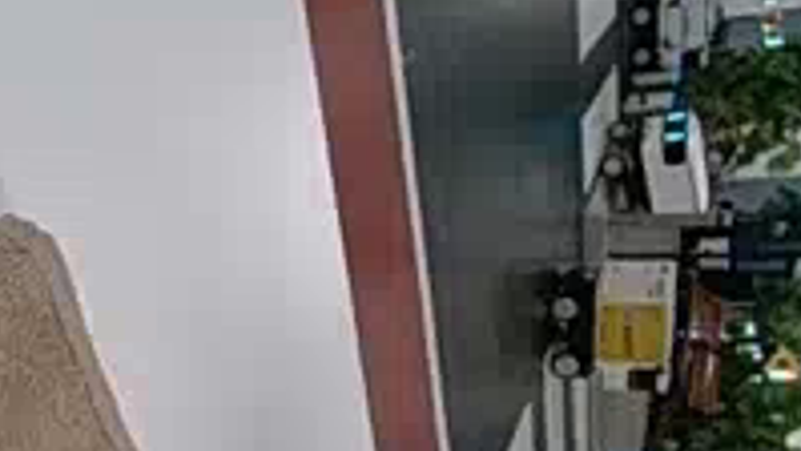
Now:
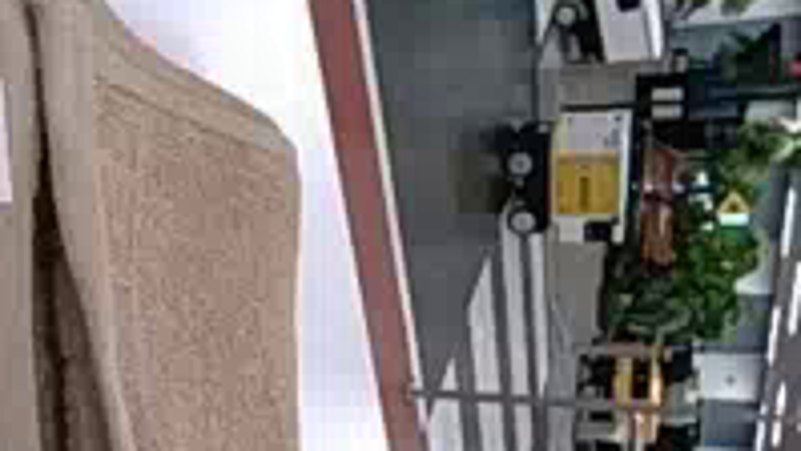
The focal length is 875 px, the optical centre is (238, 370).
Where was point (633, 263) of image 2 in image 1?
[680, 412]
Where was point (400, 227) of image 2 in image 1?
[440, 366]
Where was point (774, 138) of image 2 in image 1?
out of view
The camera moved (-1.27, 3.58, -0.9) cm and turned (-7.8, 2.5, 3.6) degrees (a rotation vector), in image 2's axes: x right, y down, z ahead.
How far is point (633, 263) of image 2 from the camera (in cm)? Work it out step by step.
Same point in image 1: (680, 412)
Lens distortion: small
With the camera's turn undone = (680, 412) rotated by (7.8, -2.5, -3.6) degrees = (633, 267)
Disparity in y = 267 - 263 = 4 px, too small to triangulate
Depth by eye ≈ 731.6 cm
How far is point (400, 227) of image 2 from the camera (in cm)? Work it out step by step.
Same point in image 1: (440, 366)
Lens distortion: small
With the camera's turn undone = (440, 366) rotated by (7.8, -2.5, -3.6) degrees = (398, 235)
Disparity in y = 235 - 227 = 8 px, too small to triangulate
Depth by eye ≈ 341.1 cm
